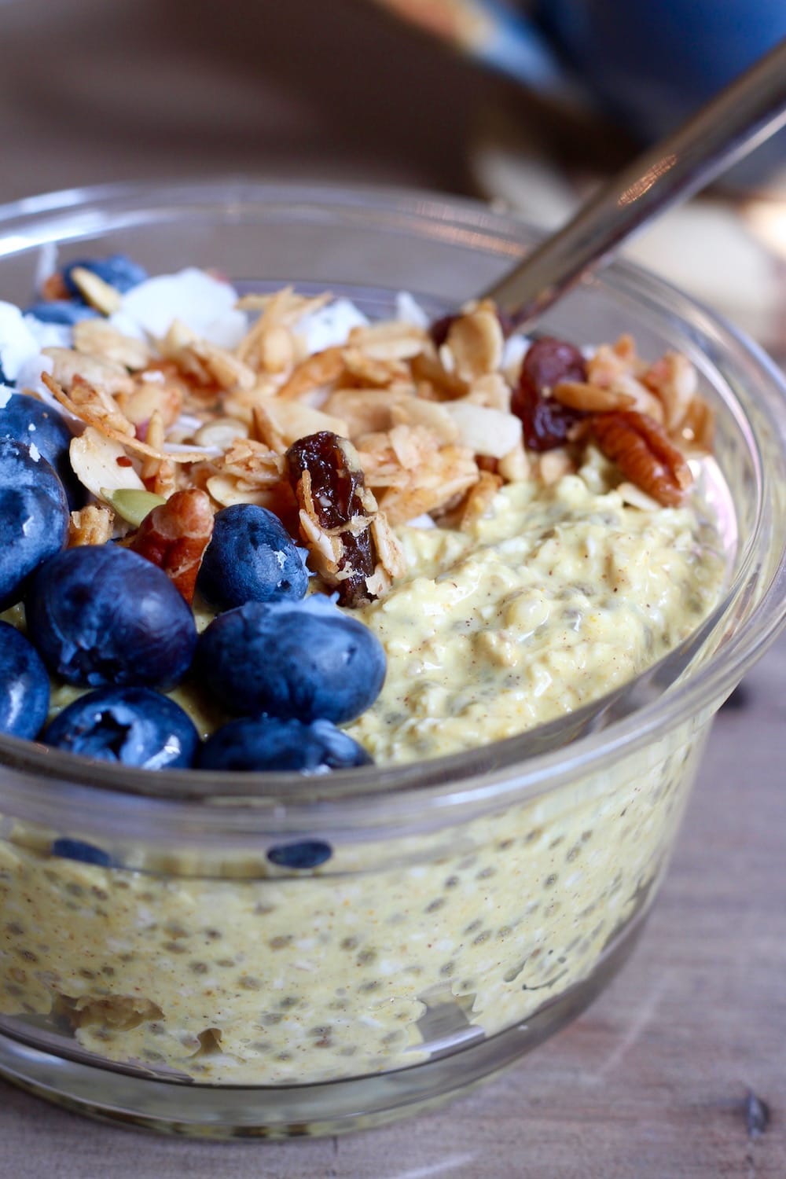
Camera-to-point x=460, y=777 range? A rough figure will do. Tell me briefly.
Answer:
15 centimetres from the camera.
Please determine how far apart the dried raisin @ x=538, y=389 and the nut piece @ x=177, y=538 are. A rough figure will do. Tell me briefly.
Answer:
The distance is about 5 centimetres.
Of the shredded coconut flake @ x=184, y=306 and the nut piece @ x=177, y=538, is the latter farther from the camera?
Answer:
No.
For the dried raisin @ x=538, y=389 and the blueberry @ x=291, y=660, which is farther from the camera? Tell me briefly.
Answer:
The dried raisin is the farther one.
